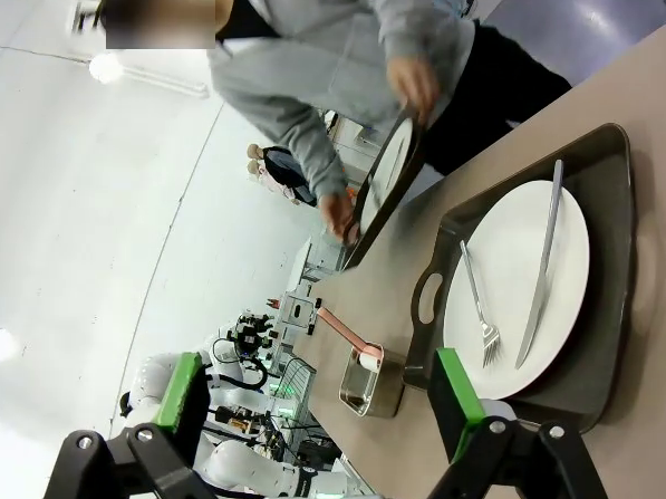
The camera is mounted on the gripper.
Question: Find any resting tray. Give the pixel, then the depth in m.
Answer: (611, 199), 0.335m

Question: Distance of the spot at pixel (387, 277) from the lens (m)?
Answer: 0.936m

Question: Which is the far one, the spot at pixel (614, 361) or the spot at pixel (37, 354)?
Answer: the spot at pixel (37, 354)

